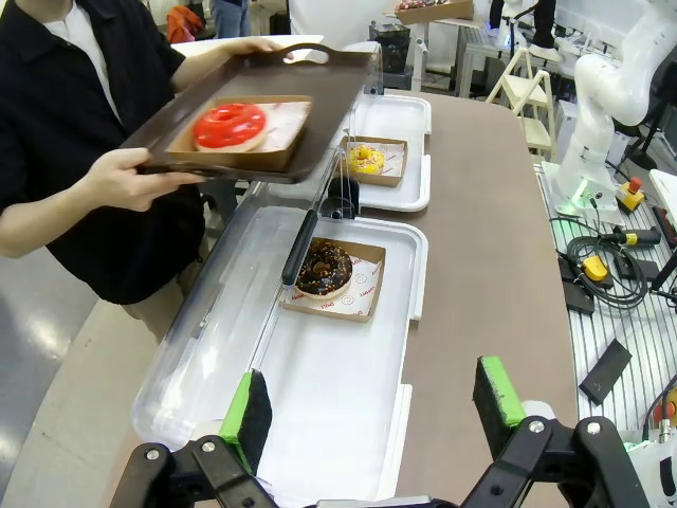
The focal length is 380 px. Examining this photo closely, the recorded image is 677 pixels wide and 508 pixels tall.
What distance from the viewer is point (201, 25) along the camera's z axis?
130.72 inches

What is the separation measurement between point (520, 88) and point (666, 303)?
4.388 feet

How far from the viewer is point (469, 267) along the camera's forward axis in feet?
1.973

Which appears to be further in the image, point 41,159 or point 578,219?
point 578,219

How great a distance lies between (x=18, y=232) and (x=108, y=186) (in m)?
0.169

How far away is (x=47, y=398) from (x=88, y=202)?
1.480 m

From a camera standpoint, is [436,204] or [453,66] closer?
[436,204]

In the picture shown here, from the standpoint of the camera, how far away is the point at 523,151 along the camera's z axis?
83.4 cm

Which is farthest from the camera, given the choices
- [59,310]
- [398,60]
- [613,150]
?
[398,60]

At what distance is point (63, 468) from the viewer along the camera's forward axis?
3.547 ft

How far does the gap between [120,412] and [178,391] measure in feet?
3.731

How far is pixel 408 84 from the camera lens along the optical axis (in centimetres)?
230.7

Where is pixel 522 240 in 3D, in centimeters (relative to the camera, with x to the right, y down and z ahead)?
(33.4, -3.2, 63.9)

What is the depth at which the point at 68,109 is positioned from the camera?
442mm

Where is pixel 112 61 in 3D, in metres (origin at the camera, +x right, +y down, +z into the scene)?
(-0.365, -0.319, 0.490)

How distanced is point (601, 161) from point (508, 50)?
1.513 metres

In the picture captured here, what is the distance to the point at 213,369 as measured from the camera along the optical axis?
19.00 inches

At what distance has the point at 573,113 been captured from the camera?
1870mm

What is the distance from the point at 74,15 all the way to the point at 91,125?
7.65 inches

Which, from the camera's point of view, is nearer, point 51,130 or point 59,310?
point 51,130

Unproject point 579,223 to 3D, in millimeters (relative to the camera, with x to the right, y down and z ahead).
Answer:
(638, -92, 872)

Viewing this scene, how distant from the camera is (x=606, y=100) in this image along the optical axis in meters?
0.672

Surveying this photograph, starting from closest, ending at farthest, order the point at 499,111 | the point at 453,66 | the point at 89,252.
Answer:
the point at 89,252 → the point at 499,111 → the point at 453,66
